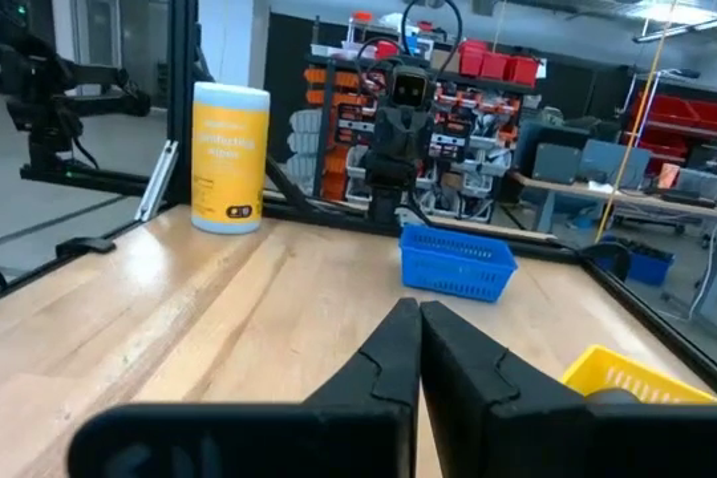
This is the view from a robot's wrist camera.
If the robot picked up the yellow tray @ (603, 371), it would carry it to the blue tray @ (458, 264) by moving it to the left in the frame.
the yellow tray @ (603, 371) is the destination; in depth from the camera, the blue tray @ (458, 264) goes closer
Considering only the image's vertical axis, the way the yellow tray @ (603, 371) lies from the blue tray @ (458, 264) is down.
